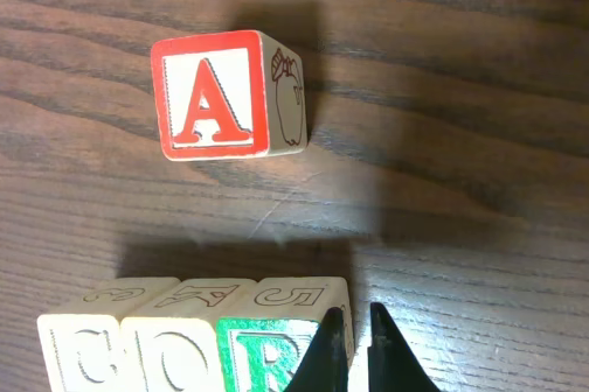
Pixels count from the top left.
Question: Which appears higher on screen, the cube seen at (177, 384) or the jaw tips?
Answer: In the picture, the jaw tips appear higher than the cube seen at (177, 384).

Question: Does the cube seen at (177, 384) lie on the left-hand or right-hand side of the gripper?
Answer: Left, that's it.

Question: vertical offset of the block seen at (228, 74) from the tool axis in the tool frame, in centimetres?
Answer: Go 6.1 centimetres up.

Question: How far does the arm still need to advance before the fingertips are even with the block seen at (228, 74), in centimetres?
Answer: It's 2.1 centimetres.

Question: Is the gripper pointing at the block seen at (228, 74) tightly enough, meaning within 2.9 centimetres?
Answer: no

